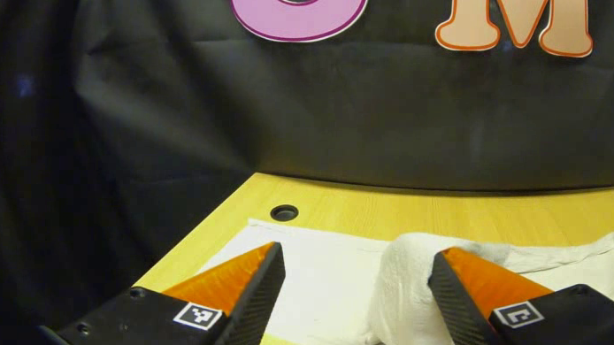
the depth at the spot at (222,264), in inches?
4.9 in
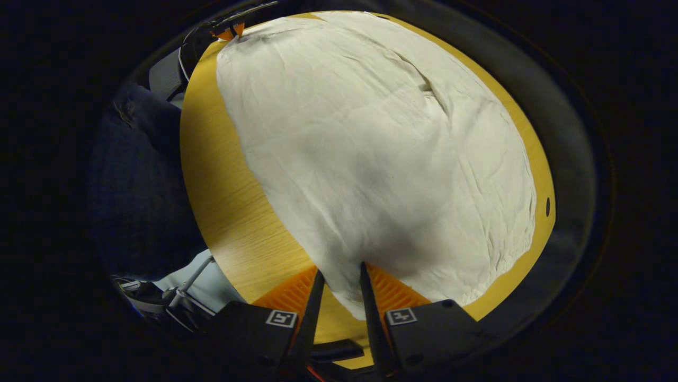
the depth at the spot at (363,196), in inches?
5.6 in
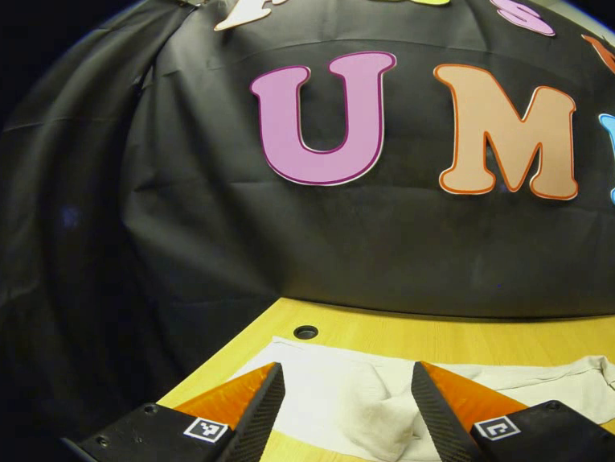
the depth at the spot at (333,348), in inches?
18.1 in
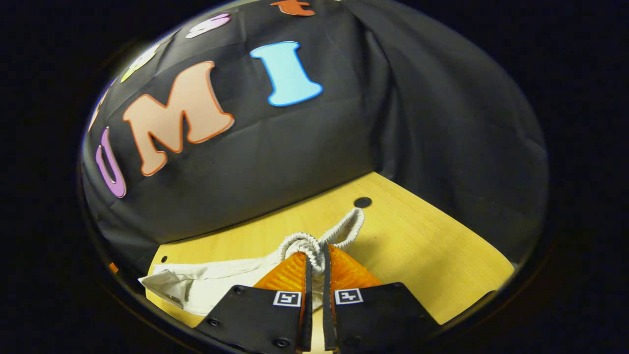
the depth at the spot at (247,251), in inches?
14.4 in
